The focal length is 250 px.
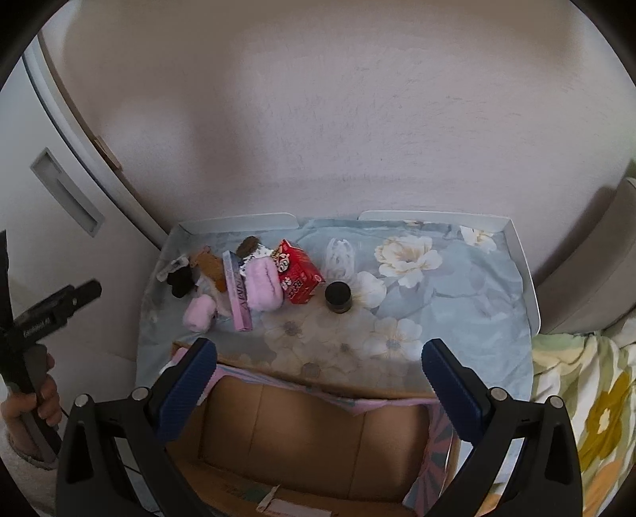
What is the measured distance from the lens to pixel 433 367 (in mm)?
92

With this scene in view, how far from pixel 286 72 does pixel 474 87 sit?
20.0 cm

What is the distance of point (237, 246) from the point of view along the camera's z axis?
422 mm

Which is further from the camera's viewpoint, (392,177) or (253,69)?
(392,177)

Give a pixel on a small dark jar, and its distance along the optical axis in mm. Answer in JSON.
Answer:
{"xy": [338, 297], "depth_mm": 314}

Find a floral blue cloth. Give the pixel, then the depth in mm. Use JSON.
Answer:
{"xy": [437, 302], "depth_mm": 304}

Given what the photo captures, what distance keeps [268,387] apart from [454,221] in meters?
0.369

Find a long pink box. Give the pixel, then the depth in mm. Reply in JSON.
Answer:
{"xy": [236, 296], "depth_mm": 339}

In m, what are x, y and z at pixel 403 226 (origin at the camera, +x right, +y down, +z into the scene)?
(0.135, -0.067, 0.370)

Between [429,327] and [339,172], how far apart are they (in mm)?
238

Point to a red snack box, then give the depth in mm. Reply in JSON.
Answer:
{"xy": [298, 271], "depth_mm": 324}

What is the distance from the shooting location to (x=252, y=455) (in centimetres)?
24.0

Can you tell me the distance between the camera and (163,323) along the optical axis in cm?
36.9

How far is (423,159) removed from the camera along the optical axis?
268 mm

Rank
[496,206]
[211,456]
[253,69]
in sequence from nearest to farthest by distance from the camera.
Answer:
1. [253,69]
2. [211,456]
3. [496,206]

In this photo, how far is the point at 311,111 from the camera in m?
0.234

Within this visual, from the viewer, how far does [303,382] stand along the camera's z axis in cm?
19.8

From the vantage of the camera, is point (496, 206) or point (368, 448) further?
point (496, 206)

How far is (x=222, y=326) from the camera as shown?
0.350 metres

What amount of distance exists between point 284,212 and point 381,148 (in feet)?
0.630

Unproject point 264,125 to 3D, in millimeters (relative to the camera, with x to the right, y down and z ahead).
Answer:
(-66, -172, 254)

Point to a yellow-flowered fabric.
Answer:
[588, 418]

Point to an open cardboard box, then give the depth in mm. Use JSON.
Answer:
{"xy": [313, 433], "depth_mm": 246}
